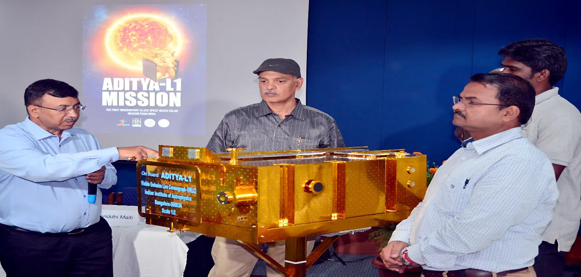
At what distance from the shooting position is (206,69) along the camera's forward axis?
5.73m

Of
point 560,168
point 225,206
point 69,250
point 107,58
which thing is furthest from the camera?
point 107,58

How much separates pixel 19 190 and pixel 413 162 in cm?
221

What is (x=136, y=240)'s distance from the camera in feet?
12.0

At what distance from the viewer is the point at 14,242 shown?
282cm

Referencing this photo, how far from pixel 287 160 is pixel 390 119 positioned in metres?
3.86

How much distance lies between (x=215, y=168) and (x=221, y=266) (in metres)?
1.16

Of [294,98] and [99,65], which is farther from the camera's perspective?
[99,65]

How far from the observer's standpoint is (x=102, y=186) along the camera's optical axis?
3281 mm

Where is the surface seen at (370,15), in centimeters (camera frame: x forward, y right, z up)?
(581, 93, 143)

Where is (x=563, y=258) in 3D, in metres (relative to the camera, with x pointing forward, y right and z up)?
(2.51, 1.38, -0.61)

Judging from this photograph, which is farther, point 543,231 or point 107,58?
point 107,58

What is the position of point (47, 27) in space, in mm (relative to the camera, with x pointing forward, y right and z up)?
(5941, -2892, 1320)

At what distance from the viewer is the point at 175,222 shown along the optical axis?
2.06m

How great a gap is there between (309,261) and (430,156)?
3806 mm

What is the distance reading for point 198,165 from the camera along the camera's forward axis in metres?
2.03

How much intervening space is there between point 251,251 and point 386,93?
3729 millimetres

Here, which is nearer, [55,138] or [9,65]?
[55,138]

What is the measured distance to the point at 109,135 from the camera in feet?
19.1

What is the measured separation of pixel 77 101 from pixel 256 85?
9.23 feet

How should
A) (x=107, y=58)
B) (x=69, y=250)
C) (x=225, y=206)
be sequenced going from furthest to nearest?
(x=107, y=58)
(x=69, y=250)
(x=225, y=206)

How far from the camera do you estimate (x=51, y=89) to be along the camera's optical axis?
290 cm

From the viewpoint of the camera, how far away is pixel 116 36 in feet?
19.0
